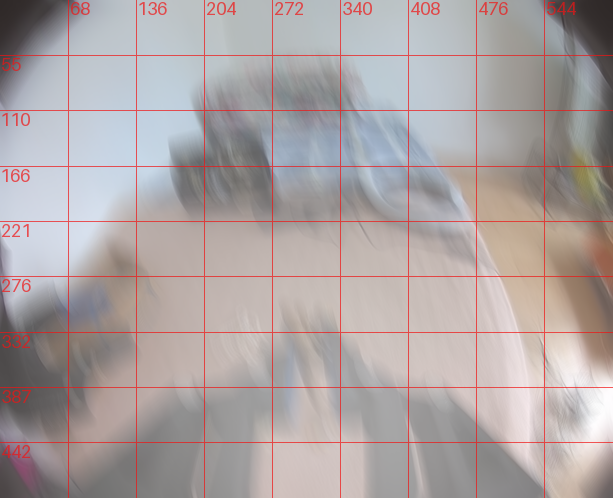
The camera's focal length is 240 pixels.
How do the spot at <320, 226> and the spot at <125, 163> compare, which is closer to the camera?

spot at <320, 226>

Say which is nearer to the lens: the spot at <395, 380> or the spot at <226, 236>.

spot at <395, 380>

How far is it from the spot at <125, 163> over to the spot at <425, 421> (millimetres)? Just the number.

912

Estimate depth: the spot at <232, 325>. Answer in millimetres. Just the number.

314

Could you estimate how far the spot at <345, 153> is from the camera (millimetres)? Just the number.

706

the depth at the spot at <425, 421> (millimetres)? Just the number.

55

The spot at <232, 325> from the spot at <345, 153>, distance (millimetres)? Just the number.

641

